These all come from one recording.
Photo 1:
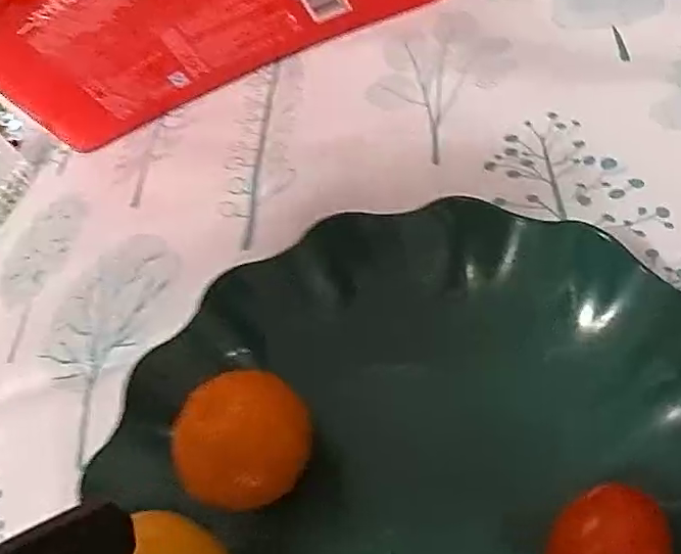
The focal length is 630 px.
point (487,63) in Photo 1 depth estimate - 292 millimetres
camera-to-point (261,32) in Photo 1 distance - 350 millimetres
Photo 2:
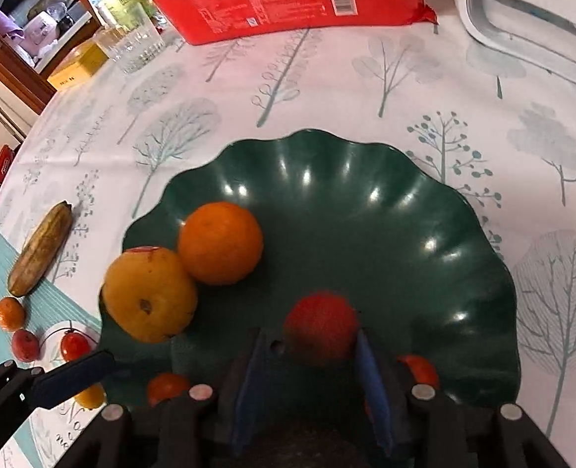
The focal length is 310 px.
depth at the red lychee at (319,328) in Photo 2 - 117 millimetres
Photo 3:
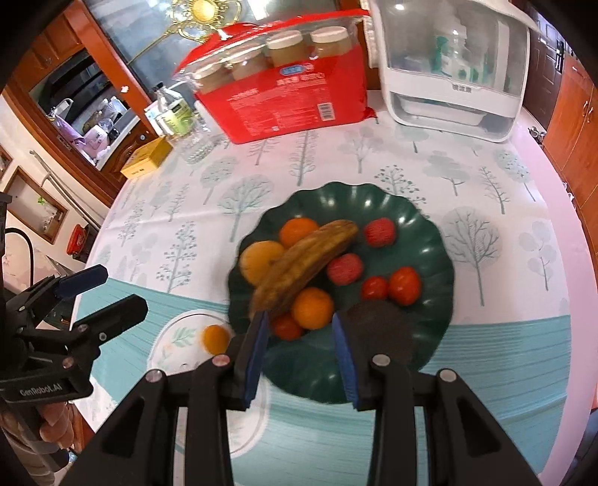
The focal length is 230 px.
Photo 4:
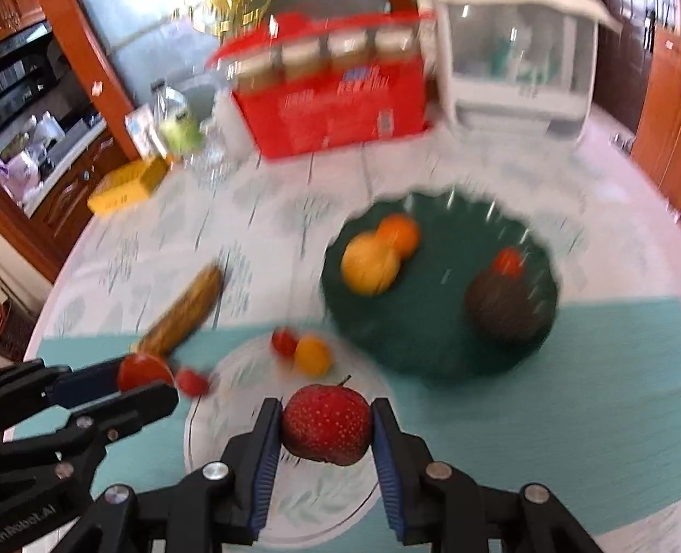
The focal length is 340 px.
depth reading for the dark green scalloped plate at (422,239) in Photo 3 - 218 millimetres
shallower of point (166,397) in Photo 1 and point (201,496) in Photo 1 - point (201,496) in Photo 1
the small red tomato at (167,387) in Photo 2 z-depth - 137 millimetres
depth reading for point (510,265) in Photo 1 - 196 millimetres
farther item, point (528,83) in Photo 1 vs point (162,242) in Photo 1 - point (162,242) in Photo 1
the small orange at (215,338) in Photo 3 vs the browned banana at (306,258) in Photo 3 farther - the small orange
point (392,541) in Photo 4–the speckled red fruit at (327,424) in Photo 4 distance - 187 millimetres
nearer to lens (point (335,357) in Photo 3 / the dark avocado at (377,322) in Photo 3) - the dark avocado at (377,322) in Photo 3
